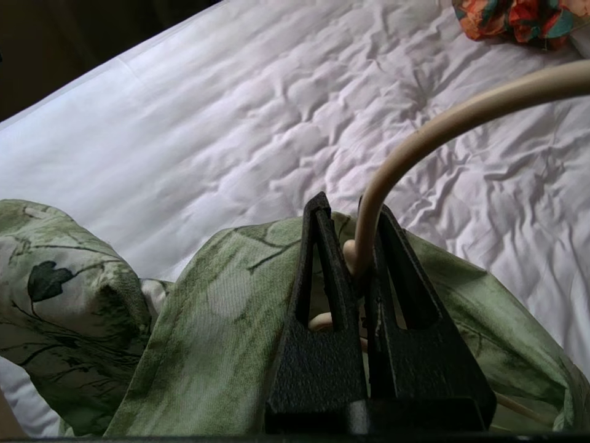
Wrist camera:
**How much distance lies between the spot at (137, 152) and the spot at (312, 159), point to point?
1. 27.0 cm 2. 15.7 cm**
1.

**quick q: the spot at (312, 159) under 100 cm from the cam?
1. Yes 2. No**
1.

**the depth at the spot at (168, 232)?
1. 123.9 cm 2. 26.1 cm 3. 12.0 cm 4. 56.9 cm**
4.

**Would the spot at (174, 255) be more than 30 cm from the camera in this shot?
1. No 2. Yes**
2.

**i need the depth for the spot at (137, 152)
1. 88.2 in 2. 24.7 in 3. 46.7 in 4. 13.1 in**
2.

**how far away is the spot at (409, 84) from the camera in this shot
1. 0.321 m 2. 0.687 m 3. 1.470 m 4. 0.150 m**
2.

